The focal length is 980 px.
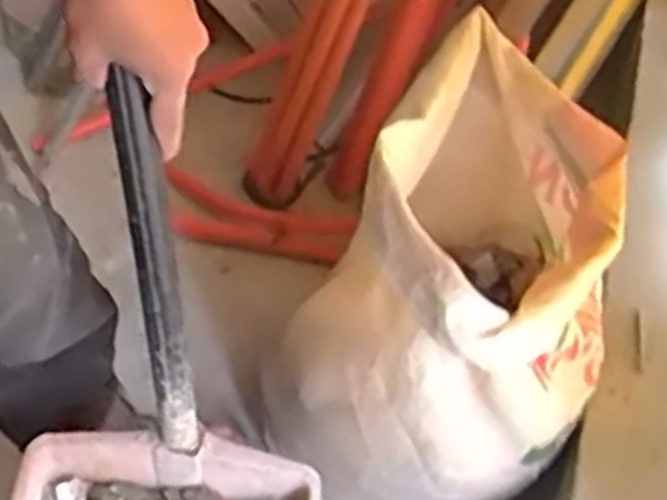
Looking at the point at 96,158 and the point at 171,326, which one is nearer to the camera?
the point at 171,326

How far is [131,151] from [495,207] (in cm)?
42.3

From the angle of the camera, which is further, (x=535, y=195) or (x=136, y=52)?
(x=535, y=195)

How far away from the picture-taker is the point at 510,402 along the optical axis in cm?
69.9

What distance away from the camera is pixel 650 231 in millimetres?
1066

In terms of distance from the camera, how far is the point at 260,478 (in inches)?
28.98

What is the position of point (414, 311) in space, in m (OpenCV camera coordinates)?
(0.052, 0.040, 0.625)

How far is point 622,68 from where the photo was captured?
120.4cm

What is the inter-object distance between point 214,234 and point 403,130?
556mm

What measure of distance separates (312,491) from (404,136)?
273 mm

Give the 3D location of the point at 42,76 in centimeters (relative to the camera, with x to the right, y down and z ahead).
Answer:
(-38.2, -22.6, 130.9)

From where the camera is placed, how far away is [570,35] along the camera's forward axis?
126.1 cm

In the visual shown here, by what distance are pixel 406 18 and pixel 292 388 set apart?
0.526 m

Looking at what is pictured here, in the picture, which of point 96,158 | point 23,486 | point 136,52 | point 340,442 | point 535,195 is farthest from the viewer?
point 96,158

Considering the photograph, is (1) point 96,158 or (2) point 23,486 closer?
(2) point 23,486

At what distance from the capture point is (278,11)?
1.350 meters

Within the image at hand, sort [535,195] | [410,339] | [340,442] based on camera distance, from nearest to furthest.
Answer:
[410,339] → [340,442] → [535,195]

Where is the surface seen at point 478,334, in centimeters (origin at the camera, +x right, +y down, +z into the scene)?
(9.2, 5.3, 61.5)

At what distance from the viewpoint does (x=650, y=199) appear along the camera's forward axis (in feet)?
3.640

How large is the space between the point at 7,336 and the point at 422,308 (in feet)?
0.917

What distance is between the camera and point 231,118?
133.8 cm

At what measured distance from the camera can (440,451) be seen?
764mm

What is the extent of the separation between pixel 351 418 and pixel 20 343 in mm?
269
